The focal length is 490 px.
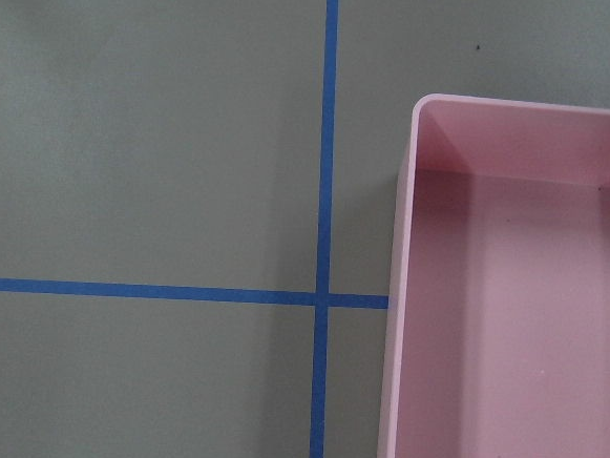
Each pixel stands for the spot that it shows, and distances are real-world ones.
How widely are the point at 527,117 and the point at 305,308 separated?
20.0 centimetres

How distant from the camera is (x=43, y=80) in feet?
1.371

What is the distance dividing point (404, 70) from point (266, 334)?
0.805ft

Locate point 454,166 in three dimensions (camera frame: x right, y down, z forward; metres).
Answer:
(0.116, -0.049, 0.384)

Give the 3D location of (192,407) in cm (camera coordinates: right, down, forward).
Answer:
(-8.3, 13.2, 35.8)

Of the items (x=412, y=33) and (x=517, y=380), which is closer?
(x=517, y=380)

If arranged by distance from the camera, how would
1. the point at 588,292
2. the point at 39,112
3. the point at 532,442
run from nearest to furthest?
the point at 532,442, the point at 588,292, the point at 39,112

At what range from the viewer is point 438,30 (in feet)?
1.386

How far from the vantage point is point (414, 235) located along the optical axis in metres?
0.382

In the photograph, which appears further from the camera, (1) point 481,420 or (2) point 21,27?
(2) point 21,27

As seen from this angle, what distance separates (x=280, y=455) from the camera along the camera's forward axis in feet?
1.147

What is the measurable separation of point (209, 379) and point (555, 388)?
0.253m

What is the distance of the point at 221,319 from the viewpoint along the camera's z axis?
372 mm

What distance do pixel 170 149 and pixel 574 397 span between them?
362mm

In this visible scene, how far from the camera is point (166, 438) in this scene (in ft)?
1.158

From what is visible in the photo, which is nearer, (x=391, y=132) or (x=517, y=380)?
(x=517, y=380)

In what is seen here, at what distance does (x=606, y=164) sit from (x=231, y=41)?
31.0 centimetres

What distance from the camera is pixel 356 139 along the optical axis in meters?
0.402

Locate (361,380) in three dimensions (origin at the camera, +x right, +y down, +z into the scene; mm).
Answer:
(42, 112, 360)

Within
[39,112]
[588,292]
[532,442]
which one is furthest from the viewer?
[39,112]

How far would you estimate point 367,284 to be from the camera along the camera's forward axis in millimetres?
376

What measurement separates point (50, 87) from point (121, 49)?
68 mm

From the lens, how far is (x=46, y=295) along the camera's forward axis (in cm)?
37.7
